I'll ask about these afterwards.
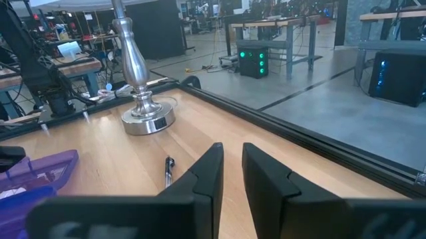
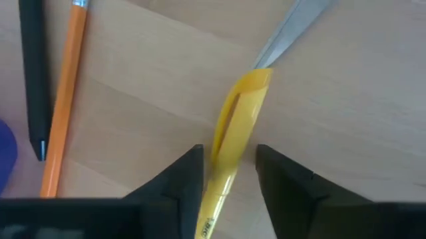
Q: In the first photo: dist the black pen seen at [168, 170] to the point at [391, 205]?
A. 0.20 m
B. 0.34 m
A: B
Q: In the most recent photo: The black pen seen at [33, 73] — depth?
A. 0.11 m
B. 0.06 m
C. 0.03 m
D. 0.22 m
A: A
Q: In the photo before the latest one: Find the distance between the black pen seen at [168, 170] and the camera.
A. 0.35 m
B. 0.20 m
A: A
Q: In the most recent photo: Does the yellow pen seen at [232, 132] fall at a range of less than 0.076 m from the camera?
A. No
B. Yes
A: A
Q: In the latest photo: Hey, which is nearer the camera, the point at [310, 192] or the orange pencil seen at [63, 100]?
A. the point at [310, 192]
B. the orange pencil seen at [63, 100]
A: A
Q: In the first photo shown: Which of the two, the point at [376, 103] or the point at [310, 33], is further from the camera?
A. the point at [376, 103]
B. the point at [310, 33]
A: B
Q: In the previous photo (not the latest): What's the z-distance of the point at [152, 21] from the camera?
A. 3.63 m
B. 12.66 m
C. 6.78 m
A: A
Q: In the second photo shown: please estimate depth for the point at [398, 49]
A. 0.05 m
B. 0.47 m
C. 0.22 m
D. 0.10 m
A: D
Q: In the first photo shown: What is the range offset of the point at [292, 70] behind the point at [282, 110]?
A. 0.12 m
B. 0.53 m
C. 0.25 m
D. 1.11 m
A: D
